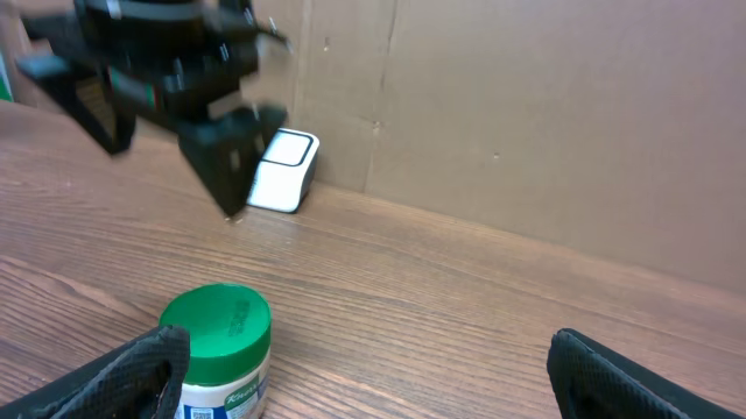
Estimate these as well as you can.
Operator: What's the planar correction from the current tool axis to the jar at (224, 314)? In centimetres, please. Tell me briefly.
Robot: You'd move 9.2 centimeters left and 8.9 centimeters down.
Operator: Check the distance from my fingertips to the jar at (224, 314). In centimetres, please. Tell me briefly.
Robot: Around 17.2 centimeters, I'd say.
